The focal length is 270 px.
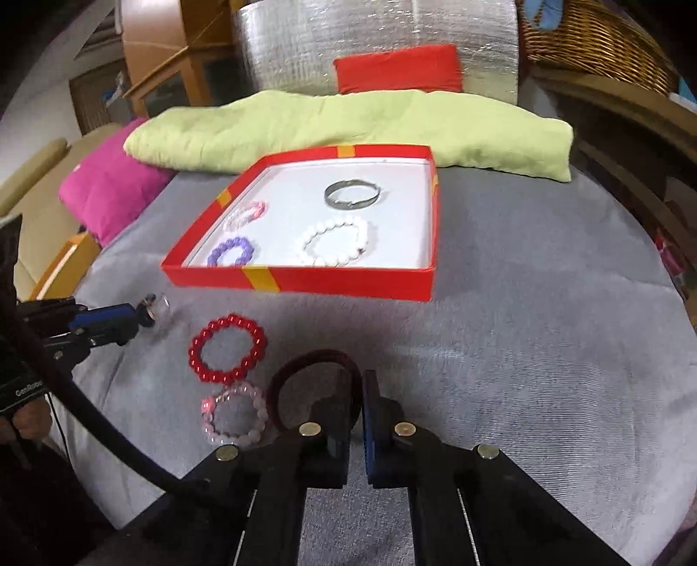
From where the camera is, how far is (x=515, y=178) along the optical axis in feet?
1.027

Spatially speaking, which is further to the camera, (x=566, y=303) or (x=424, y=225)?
(x=424, y=225)

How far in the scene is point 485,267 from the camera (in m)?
0.201

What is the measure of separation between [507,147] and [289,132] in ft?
1.097

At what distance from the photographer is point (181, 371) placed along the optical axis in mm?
171

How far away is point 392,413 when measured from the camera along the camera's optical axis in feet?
0.286

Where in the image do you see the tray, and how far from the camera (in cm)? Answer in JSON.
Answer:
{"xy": [305, 281], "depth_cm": 19.2}

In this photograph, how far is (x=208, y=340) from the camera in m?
0.186

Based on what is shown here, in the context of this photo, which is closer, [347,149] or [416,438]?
[416,438]

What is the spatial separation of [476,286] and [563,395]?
10.4 cm

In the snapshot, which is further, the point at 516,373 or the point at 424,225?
the point at 424,225

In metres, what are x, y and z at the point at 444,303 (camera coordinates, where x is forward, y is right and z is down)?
(0.182, 0.065, -0.002)

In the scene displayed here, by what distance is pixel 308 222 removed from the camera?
26.1 centimetres

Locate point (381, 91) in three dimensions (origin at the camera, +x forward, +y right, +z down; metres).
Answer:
(0.367, 0.052, -0.390)

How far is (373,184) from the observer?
28.9 cm

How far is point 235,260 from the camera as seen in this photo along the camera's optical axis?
243 mm

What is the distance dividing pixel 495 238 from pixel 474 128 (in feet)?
0.693

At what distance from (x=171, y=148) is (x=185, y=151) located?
41 millimetres

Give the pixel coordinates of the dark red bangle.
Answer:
(301,370)
